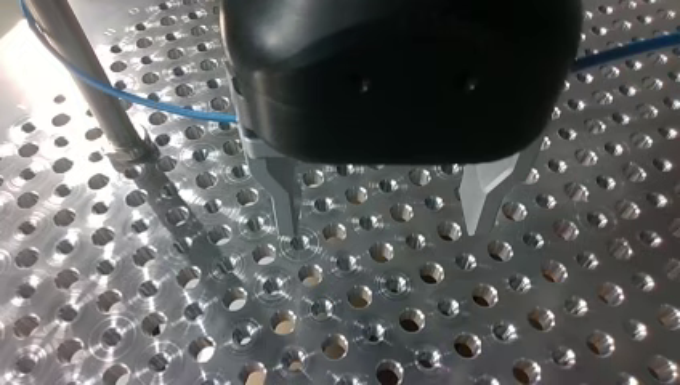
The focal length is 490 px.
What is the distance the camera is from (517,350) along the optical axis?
16.4cm

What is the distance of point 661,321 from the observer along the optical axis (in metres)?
0.172

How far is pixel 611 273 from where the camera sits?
17.9cm

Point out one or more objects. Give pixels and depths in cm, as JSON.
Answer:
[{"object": "tilted round metal post", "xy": [87, 92], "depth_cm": 18.1}]

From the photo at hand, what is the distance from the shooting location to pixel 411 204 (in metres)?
0.197

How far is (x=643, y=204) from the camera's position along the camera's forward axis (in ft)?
0.642

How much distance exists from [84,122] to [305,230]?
0.119 metres

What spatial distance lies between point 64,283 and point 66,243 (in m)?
0.018

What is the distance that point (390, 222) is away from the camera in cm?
19.2

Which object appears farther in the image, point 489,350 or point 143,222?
point 143,222

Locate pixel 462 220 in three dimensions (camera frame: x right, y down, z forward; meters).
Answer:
(0.046, 0.005, 0.193)

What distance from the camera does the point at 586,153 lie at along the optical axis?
0.212m

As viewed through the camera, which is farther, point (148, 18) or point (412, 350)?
point (148, 18)

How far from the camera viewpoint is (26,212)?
0.648ft

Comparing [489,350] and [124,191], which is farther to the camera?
[124,191]

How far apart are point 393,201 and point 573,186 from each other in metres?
0.075

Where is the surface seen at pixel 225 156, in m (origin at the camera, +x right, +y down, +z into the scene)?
(-0.052, -0.022, 0.212)

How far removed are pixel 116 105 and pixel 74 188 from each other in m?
0.041
